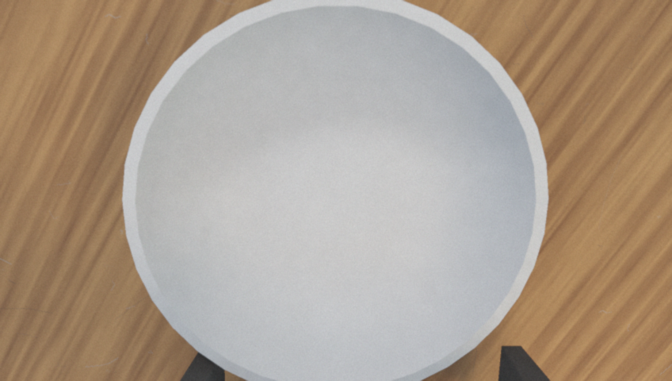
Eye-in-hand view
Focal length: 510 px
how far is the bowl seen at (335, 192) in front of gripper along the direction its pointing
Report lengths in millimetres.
7 mm.
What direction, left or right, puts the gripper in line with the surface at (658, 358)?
Right.
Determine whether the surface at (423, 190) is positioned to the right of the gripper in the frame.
Yes.
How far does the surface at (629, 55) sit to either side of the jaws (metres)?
Right by 0.07 m.
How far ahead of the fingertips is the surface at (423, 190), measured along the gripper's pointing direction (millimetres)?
7 mm.
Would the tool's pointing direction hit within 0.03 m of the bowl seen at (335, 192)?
No.
